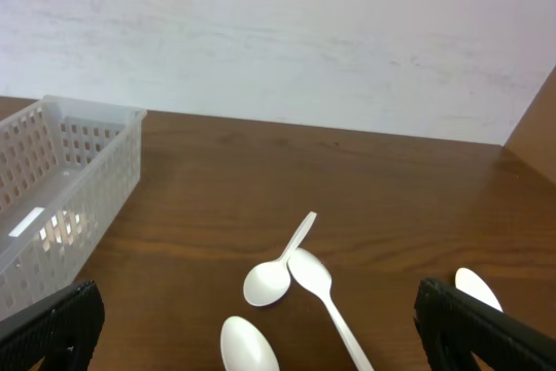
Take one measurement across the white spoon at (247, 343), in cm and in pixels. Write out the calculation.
Real size ≈ 3.6 cm
Opposite edges: (220, 343), (268, 343)
Size in the image = 268 - 220 = 48 px
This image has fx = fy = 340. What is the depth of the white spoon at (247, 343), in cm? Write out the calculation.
Depth = focal length × real size / size in the image = 340 × 3.6 / 48 = 25.5 cm
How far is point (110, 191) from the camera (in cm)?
32.7
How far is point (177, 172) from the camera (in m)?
0.447
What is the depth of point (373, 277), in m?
0.332
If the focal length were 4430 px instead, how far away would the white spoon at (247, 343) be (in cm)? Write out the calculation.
Depth = focal length × real size / size in the image = 4430 × 3.6 / 48 = 332.2 cm
